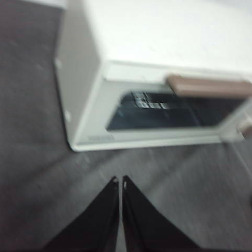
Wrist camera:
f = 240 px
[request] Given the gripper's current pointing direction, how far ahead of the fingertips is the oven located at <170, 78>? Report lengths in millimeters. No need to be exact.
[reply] Close to 160 mm.
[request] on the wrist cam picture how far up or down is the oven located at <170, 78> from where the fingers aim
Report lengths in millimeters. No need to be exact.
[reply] The oven located at <170, 78> is 27 mm up.
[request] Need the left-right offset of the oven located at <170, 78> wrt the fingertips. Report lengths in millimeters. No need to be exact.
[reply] It's 57 mm to the right.
